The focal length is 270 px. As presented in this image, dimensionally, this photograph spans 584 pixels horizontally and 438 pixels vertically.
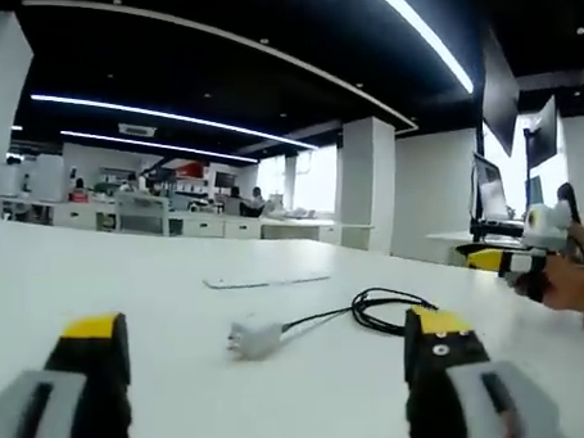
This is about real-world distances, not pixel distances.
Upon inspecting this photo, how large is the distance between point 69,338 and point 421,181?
5.74 metres

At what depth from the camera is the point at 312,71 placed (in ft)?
10.67

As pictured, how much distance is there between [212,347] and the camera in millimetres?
258

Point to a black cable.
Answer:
(392, 308)

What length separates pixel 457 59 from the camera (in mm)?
2261

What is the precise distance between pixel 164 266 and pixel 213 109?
4720mm

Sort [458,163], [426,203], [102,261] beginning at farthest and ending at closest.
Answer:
[426,203], [458,163], [102,261]

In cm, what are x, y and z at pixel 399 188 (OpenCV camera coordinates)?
(231.1, -60.7, 543.5)

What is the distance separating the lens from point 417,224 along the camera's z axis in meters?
5.07

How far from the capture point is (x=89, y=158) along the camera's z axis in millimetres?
5010

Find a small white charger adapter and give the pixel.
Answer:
(254, 337)

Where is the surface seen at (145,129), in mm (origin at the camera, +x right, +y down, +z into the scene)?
(-3231, -1954, 5133)

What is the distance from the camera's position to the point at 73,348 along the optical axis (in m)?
0.06

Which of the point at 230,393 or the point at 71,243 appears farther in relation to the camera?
the point at 71,243

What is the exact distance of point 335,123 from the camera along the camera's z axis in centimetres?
532.0

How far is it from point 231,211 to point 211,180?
102.09 inches

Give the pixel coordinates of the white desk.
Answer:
(0, 281)

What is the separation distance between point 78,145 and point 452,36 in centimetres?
746.8

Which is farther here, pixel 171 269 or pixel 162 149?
pixel 162 149

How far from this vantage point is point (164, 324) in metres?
0.29

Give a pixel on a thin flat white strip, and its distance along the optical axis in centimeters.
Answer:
(266,281), 54.1 centimeters
